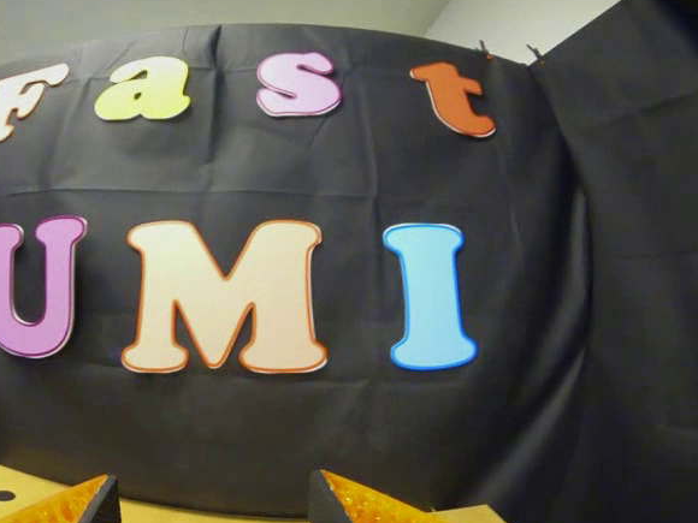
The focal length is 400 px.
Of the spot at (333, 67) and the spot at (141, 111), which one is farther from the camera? spot at (333, 67)
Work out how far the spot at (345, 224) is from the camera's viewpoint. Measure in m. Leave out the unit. 0.755
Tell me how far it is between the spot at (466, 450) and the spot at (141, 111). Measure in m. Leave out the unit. 1.095
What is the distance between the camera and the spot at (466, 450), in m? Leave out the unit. 0.701
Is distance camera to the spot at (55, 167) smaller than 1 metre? yep
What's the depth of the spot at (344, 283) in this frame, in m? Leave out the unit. 0.722
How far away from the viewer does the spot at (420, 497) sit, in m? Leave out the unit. 0.670
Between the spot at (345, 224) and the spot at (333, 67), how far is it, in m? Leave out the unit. 0.489
